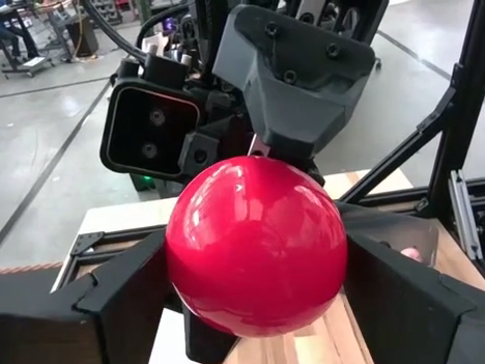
sensor-to-red ball at x=256, y=243 distance - 9 centimetres
the red ball at x=256, y=243 span across - 5 centimetres
